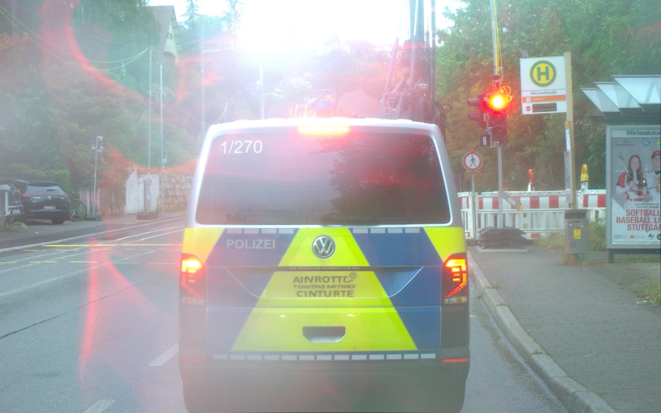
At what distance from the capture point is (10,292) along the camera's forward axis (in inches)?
621

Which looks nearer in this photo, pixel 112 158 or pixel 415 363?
pixel 415 363

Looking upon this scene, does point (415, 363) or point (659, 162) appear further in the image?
point (659, 162)

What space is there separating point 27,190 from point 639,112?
23.2 metres

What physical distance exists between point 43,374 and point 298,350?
335 cm

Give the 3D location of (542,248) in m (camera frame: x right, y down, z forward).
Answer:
(4.25, 0.92, 23.46)

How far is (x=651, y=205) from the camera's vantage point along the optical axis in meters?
19.0

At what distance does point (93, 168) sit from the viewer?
4255cm

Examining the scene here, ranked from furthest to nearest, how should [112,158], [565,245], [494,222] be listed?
[112,158], [494,222], [565,245]

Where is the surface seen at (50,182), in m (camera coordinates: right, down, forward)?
(-8.66, -0.62, 36.80)

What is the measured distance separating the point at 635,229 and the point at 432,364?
12.7 meters

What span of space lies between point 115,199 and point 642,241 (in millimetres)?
27398

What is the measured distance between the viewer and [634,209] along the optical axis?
19011mm

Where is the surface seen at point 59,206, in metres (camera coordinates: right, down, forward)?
(-8.34, 0.13, 36.56)

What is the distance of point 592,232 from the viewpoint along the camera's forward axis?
18.8 m

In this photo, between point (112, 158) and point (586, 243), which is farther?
point (112, 158)

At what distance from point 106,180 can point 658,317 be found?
30342 mm

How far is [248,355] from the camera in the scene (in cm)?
698

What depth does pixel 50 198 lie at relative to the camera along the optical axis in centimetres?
3644

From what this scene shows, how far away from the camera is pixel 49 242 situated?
2761 centimetres

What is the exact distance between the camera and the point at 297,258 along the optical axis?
6.99 m

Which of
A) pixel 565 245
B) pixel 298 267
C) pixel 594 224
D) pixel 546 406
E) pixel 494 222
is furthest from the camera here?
pixel 494 222

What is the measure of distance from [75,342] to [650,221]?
10.8 m
